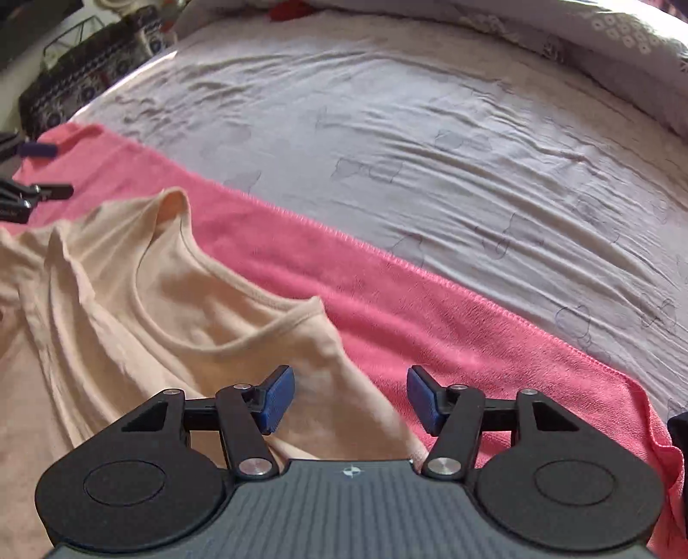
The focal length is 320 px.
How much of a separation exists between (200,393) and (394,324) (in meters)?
0.123

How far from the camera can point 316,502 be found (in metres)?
0.045

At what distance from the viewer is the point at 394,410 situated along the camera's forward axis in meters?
0.155

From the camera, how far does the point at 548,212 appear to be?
0.226m

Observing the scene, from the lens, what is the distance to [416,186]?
245 millimetres

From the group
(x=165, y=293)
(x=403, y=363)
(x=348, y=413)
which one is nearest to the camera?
(x=348, y=413)

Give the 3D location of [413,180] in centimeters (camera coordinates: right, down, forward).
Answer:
(5.0, -9.5, 24.8)

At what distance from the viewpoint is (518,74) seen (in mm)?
352

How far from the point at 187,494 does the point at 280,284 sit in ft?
0.560

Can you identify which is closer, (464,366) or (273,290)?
(464,366)

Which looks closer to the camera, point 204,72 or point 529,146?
point 529,146

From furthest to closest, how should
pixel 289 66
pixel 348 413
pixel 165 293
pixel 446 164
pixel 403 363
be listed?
1. pixel 289 66
2. pixel 446 164
3. pixel 165 293
4. pixel 403 363
5. pixel 348 413

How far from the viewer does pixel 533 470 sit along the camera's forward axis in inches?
1.89

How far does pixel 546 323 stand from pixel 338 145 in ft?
0.754

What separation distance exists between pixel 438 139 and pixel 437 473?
0.293 metres

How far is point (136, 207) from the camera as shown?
0.767 feet

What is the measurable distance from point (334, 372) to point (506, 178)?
21.8 cm

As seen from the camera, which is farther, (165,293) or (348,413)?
(165,293)

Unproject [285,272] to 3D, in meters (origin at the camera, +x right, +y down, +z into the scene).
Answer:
(-0.044, -0.016, 0.211)

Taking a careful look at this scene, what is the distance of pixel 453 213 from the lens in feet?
0.758

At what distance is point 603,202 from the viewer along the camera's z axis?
9.13 inches

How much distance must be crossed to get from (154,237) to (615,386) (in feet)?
1.208

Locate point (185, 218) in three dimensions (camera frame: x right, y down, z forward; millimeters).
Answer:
(-138, -65, 236)
